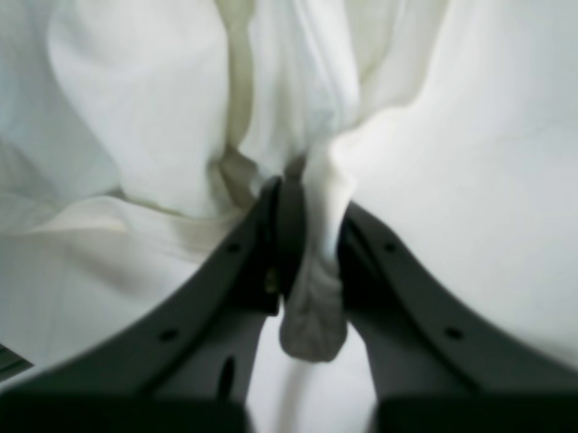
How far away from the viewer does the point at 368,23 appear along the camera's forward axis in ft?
0.333

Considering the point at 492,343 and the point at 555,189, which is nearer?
the point at 492,343

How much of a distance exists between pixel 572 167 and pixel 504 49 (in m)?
0.040

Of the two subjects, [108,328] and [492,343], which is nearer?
[492,343]

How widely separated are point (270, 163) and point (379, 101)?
0.138 feet

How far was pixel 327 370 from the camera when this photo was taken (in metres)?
0.133

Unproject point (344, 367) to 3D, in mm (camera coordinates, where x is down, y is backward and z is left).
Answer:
(60, -130, -22)

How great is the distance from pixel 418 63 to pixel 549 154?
1.84 inches

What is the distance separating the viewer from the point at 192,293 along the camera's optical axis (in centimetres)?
7.1

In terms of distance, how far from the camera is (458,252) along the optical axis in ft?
0.342

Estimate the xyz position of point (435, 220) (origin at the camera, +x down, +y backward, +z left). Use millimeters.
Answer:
(1, -105, -48)

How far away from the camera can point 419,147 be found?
0.102 meters

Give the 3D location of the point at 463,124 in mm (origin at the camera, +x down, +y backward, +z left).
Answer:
(-29, -100, -55)

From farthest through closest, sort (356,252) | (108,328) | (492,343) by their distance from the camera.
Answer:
(108,328) → (356,252) → (492,343)

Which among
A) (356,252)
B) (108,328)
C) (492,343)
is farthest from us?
(108,328)

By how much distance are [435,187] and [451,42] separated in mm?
45

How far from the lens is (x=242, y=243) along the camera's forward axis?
0.088 meters

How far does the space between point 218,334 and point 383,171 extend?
7.3cm

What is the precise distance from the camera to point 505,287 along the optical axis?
100 mm

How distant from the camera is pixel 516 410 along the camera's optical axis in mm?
37

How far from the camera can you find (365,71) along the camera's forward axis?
10.6 cm

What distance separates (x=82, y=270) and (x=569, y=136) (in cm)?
20.9
